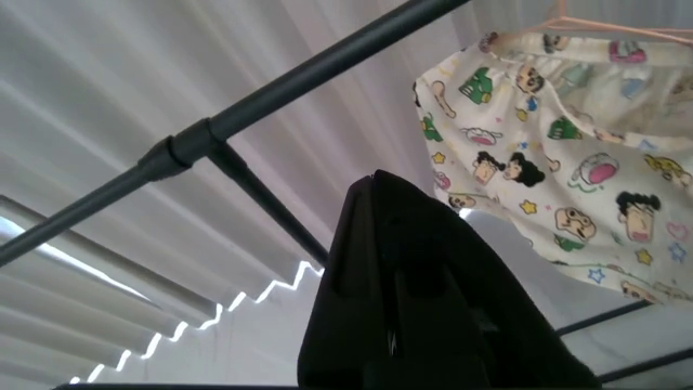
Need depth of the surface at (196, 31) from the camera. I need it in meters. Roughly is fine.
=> Approximately 0.81 meters.
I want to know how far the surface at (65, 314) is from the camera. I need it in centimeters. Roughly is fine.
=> The surface at (65, 314) sits about 146 centimeters away.
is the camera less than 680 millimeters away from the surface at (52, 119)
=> no
